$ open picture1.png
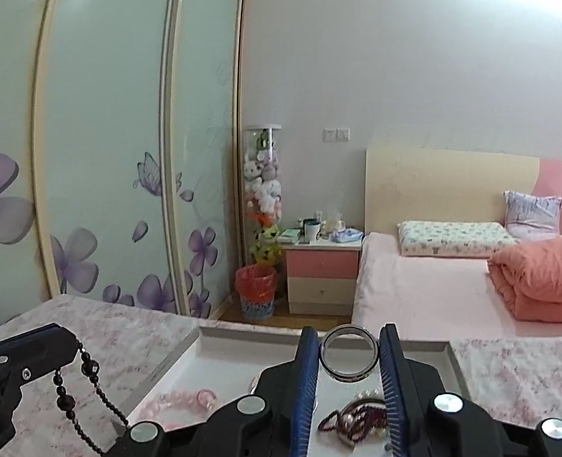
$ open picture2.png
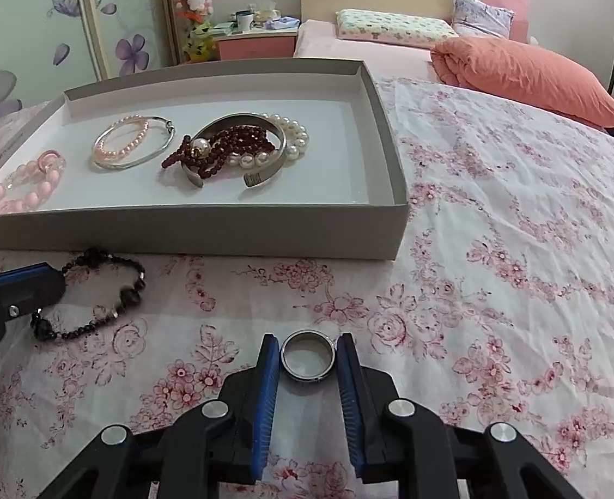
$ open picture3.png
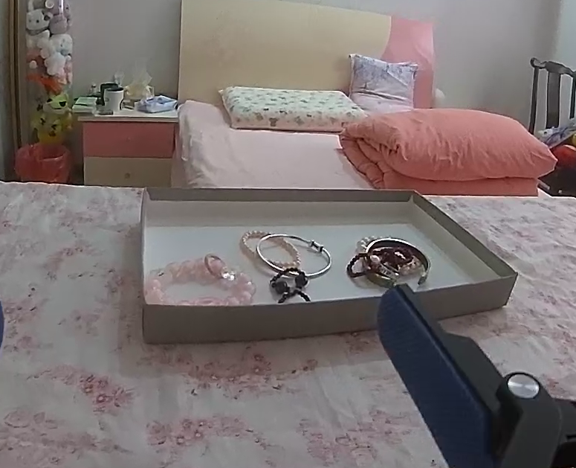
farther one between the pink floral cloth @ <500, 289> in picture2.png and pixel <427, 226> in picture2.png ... pixel <427, 226> in picture2.png
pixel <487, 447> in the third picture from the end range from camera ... 0.05m
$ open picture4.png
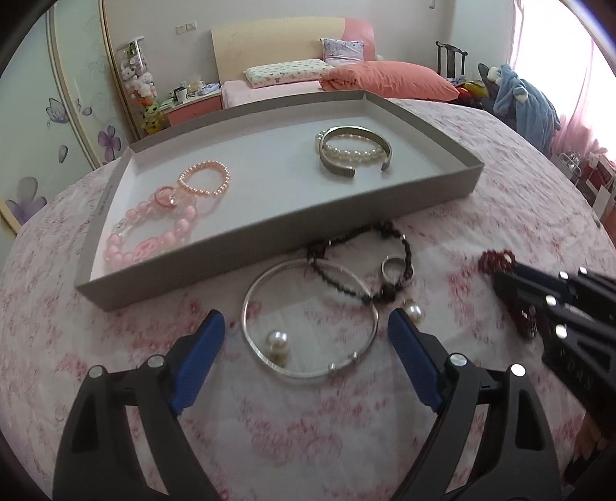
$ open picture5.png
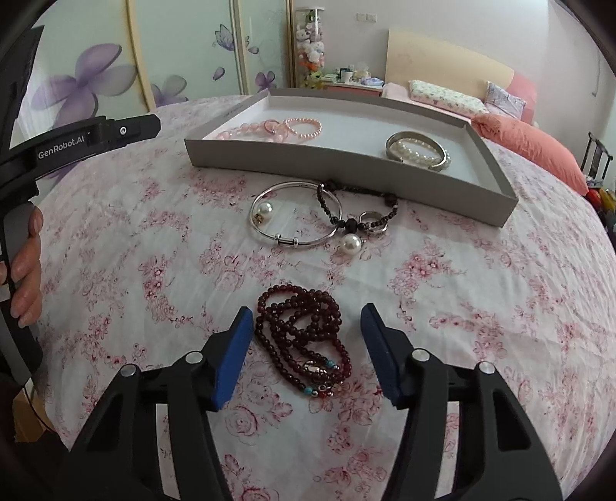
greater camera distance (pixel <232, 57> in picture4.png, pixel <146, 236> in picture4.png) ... pixel <232, 57> in picture4.png
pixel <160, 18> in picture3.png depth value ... 2.08m
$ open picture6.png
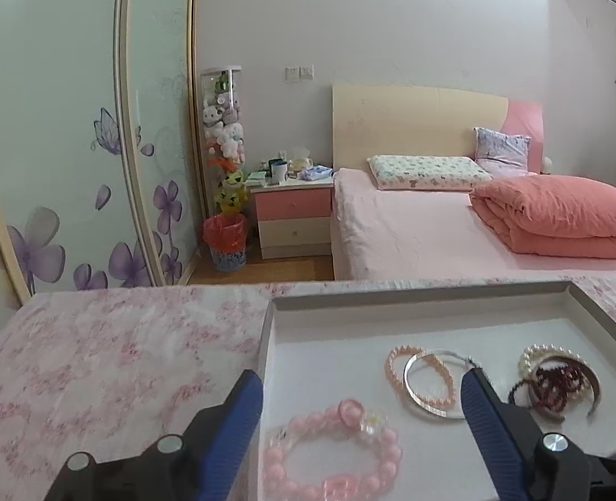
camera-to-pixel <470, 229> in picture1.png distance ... 1.86m
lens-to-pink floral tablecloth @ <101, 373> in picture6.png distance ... 0.27m
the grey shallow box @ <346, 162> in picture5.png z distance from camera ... 0.18m
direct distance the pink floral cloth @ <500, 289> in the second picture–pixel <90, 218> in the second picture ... 0.20m
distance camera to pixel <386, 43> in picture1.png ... 2.07m
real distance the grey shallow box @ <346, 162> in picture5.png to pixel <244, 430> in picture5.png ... 0.19m
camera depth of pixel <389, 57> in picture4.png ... 1.77m
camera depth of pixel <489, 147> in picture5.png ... 0.28m
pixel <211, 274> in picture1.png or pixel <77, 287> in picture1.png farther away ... pixel <211, 274> in picture1.png
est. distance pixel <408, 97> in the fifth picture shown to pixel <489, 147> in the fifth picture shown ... 1.51m
